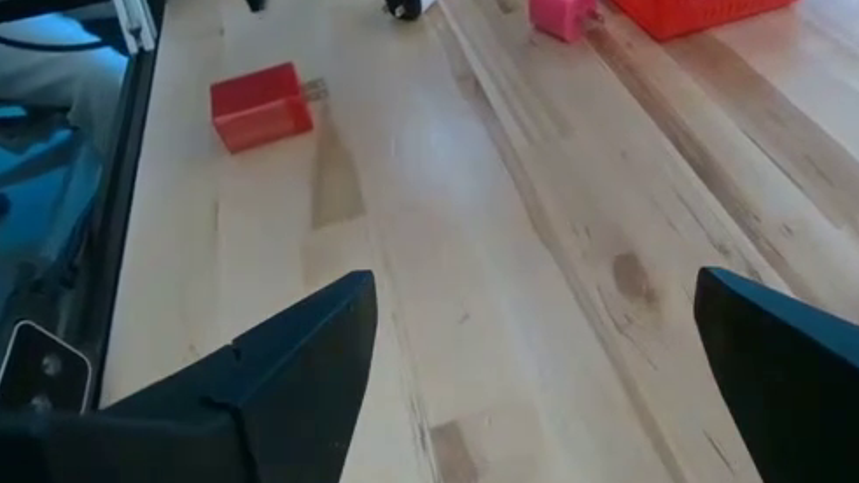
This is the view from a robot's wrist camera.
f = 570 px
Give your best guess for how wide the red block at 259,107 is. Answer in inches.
Close to 2.1 in.
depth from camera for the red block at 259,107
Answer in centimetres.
About 34.9 cm.
